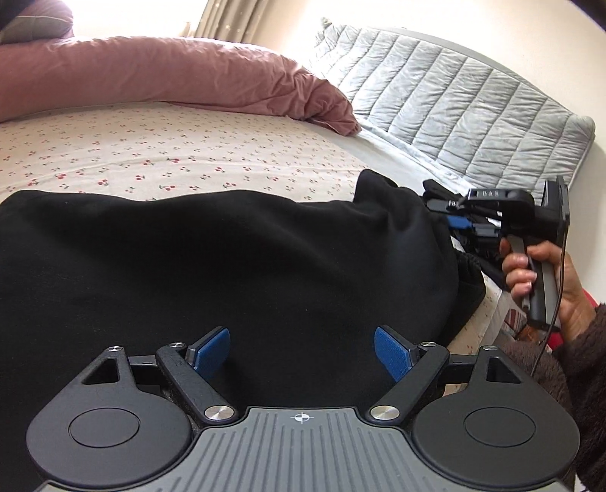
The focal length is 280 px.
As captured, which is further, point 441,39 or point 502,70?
point 441,39

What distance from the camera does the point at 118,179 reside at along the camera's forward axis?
0.835ft

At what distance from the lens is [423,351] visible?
0.095 metres

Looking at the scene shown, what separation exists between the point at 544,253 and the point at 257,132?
585mm

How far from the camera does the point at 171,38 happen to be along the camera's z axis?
1.553 ft

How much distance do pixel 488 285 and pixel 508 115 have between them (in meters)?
0.903

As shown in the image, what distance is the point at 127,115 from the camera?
429 millimetres

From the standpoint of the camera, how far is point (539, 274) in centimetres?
22.0

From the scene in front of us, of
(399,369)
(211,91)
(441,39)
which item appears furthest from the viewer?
(441,39)

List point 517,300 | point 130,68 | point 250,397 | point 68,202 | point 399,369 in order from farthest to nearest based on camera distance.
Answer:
point 130,68, point 517,300, point 68,202, point 250,397, point 399,369

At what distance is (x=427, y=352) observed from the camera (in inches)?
3.56

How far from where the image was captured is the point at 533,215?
22.9cm

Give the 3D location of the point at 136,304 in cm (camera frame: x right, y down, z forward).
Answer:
(-10.5, 2.7, 15.4)

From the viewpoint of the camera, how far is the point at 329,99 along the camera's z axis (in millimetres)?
870

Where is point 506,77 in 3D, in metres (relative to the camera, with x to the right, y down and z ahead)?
(0.855, -0.777, 0.760)

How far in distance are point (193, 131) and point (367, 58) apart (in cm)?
124.9

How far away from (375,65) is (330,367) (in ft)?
4.943

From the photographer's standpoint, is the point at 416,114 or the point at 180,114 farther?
the point at 416,114

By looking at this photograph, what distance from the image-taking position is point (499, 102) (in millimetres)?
805

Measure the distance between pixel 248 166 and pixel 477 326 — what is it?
36.8 cm

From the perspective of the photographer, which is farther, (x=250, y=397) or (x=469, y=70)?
(x=469, y=70)

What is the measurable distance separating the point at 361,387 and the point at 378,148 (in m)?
1.006

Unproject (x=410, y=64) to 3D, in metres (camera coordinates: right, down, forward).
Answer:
(0.512, -0.943, 1.041)
